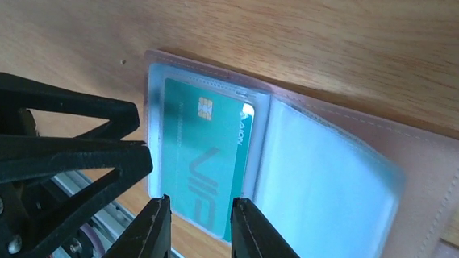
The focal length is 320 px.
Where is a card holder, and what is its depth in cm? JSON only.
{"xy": [332, 207], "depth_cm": 12.2}
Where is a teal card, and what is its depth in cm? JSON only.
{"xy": [206, 124], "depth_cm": 16.3}
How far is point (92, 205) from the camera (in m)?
0.139
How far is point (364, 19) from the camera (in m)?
0.116
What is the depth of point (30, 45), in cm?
29.8
